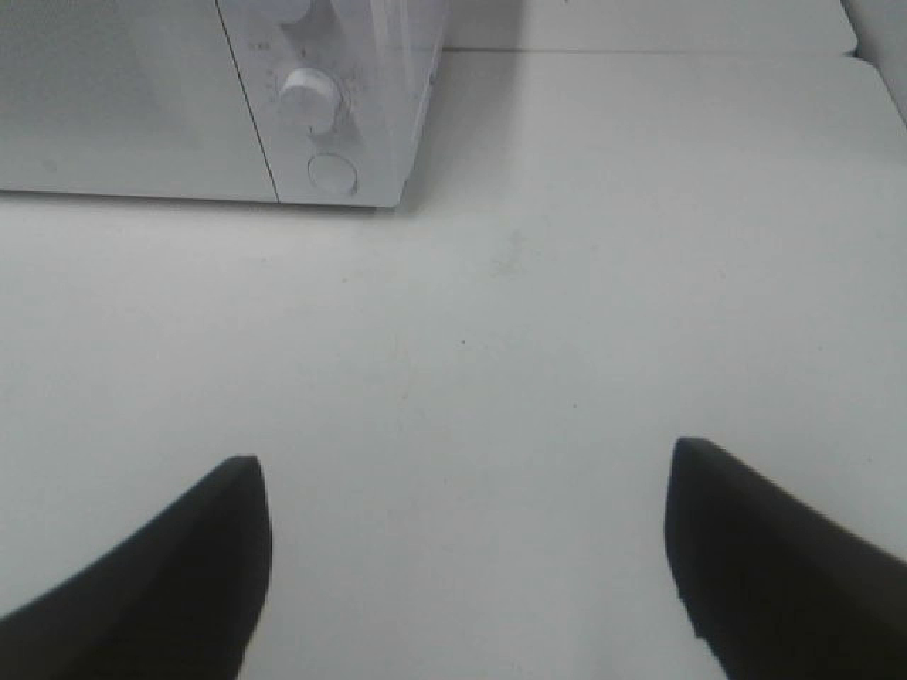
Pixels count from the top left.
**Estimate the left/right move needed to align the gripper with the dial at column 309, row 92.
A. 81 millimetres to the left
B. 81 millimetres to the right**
A

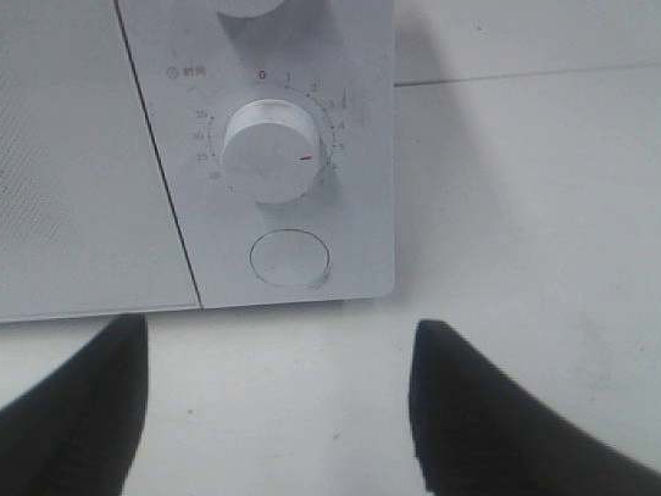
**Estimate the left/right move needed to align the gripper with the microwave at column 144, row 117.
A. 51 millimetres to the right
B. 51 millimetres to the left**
B

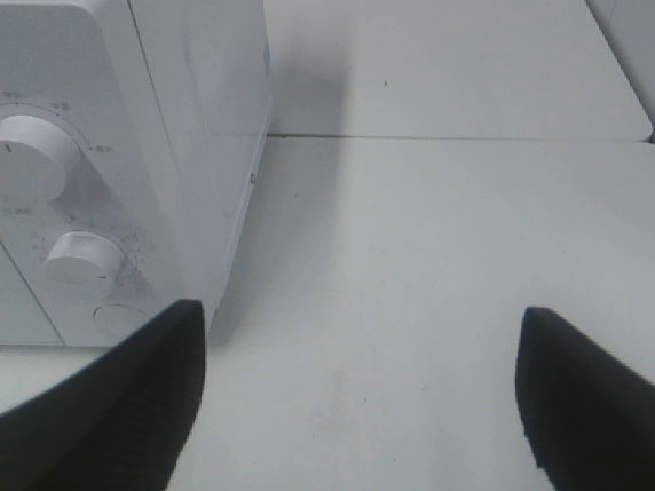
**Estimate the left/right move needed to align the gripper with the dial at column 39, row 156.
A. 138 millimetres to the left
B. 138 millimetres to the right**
A

